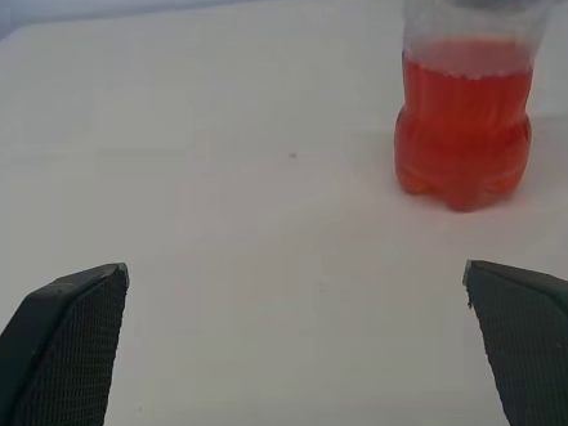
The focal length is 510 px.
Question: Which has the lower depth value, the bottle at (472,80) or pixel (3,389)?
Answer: Pixel (3,389).

